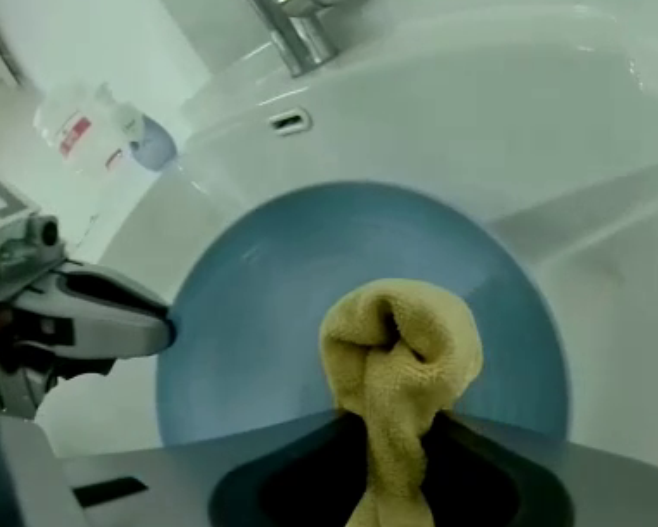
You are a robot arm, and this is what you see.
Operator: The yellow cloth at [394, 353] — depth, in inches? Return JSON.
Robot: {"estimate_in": 3.2}
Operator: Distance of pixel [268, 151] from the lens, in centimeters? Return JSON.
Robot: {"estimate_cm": 25.7}
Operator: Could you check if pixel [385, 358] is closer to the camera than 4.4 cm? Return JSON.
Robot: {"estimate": false}
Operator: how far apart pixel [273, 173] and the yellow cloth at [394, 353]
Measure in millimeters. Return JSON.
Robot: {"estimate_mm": 244}
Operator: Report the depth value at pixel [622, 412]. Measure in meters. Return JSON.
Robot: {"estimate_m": 0.068}
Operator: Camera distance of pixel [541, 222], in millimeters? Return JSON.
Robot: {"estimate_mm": 123}
